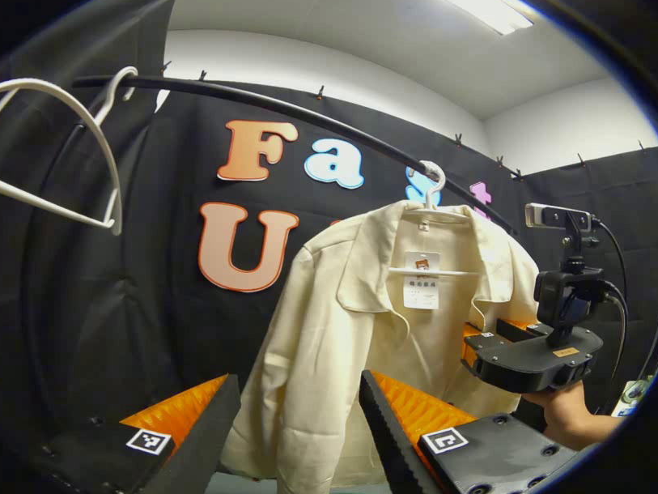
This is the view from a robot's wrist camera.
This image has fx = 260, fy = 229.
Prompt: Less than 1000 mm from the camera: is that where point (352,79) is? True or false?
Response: False.

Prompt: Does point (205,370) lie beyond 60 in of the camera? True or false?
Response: False.

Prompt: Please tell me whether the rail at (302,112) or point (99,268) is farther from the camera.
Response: Point (99,268).

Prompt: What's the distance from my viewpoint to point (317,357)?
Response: Approx. 26.4 cm.

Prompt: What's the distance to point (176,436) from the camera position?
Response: Approx. 6.2 cm.

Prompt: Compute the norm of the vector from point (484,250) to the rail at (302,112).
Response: Approx. 30.1 cm.

